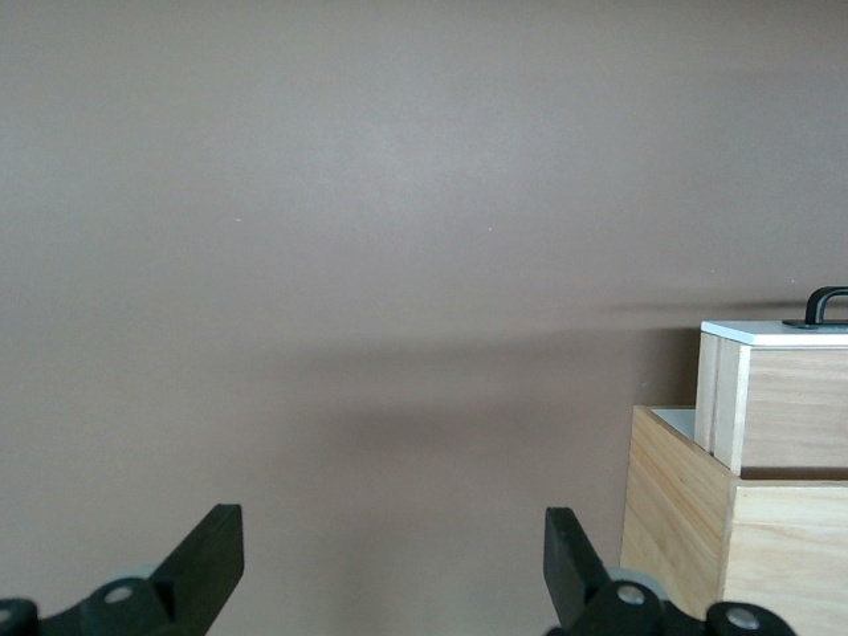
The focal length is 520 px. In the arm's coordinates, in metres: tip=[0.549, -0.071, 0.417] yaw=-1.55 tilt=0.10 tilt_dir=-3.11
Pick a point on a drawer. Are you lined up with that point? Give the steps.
Drawer: pixel (782, 398)
Where the gripper would land: (418, 305)
Offset right in the image ≈ 0.312 m
Offset up in the image ≈ -0.060 m
Image right, in the arm's axes = (cos(yaw), sin(yaw)) = (cos(-1.55), sin(-1.55)) = (0.021, -1.000)
Image up, in the arm's axes = (-sin(yaw), cos(yaw)) = (1.000, 0.021)
Move = offset right * image right + offset up * image up = 0.312 * (0.021, -1.000) + (-0.060) * (1.000, 0.021) = (-0.053, -0.313) m
New position = tip + move = (0.549, -0.071) + (-0.053, -0.313) = (0.496, -0.384) m
Length of the move = sqrt((-0.053)^2 + (-0.313)^2) = 0.317 m
Lined up (within 0.02 m)? 0.317 >= 0.02, so no
